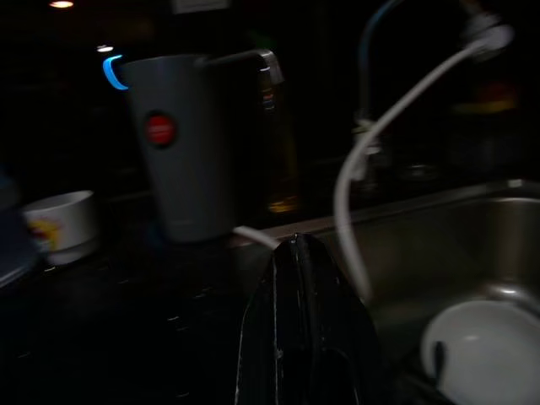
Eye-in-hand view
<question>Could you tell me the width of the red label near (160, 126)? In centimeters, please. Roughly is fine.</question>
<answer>Approximately 4 centimeters</answer>
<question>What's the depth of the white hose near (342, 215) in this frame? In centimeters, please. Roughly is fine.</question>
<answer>Approximately 39 centimeters</answer>
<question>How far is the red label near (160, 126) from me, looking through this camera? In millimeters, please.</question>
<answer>Approximately 418 millimeters</answer>
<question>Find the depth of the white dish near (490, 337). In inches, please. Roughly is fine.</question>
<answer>Approximately 19 inches</answer>
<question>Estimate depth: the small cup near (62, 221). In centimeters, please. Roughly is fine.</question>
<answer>Approximately 44 centimeters</answer>
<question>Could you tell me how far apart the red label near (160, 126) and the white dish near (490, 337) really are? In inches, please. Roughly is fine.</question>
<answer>Approximately 21 inches</answer>
